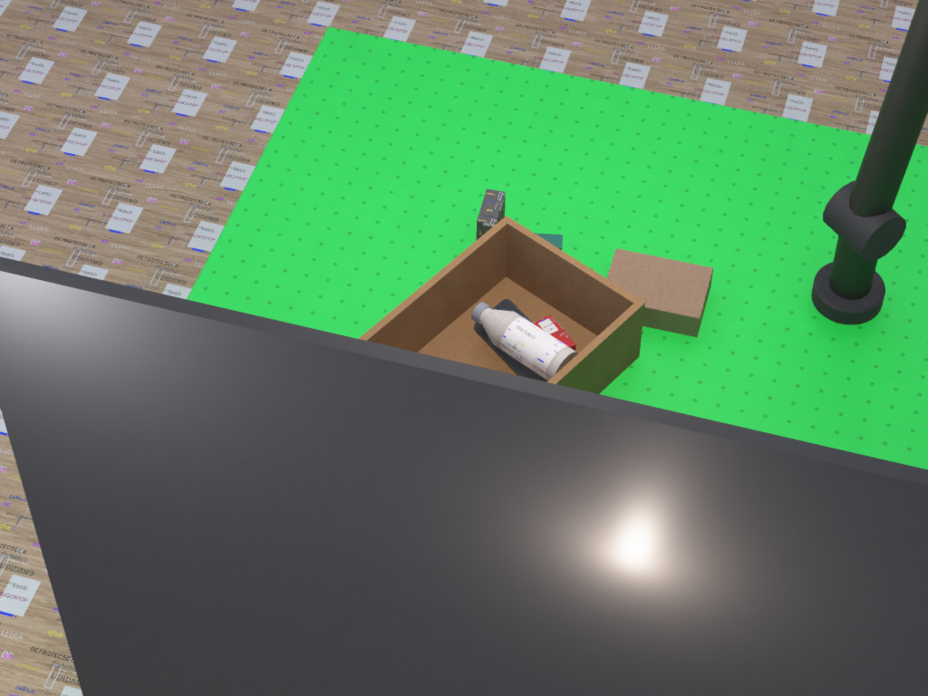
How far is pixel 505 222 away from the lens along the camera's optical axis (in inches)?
114.66

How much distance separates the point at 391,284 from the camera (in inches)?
117.90

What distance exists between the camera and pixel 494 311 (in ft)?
9.32

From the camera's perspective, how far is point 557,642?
96.53 inches

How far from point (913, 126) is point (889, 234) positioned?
0.633 ft

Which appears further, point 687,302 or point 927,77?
point 687,302

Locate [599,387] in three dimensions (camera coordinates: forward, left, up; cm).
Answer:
(284.4, -19.5, -5.7)

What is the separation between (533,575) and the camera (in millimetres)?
2356

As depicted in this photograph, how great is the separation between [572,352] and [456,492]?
1.823 ft

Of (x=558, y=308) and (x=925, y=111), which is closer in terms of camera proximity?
(x=925, y=111)

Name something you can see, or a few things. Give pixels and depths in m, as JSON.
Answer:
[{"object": "bottle", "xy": [524, 340], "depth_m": 2.795}]

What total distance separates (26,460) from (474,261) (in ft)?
2.44

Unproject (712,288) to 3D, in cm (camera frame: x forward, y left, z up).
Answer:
(298.9, -37.7, 9.0)

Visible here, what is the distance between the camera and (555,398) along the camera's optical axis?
2093 mm

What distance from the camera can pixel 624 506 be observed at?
219.8cm

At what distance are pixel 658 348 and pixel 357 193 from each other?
55.6cm

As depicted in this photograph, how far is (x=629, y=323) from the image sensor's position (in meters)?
2.81

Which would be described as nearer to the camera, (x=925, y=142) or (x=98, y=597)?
(x=98, y=597)
